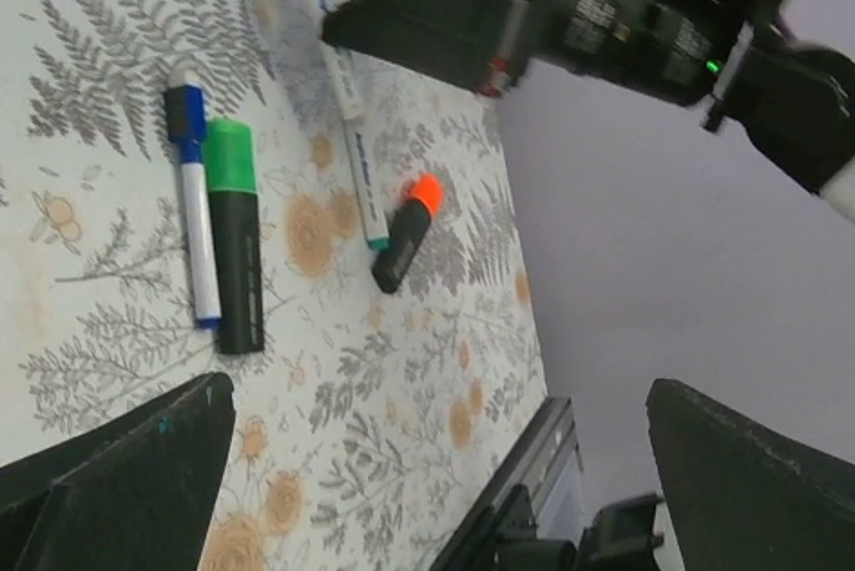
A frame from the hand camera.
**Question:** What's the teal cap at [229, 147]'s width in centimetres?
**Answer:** 2.2 cm.

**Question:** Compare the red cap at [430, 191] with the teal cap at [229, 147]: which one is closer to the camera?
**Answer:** The teal cap.

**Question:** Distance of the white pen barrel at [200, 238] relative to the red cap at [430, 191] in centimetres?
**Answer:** 23.0 cm.

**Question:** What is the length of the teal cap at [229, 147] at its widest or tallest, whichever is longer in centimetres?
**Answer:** 3.2 cm.

